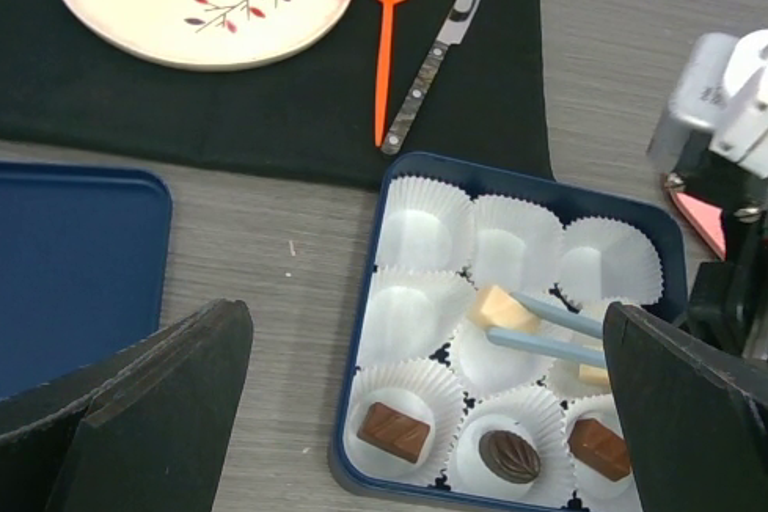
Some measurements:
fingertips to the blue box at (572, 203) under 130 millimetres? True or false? false
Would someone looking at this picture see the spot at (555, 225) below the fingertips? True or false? false
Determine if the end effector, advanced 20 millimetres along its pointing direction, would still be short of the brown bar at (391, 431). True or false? true
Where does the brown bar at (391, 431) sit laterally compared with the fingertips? left by 21 millimetres
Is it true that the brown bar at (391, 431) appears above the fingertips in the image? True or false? false
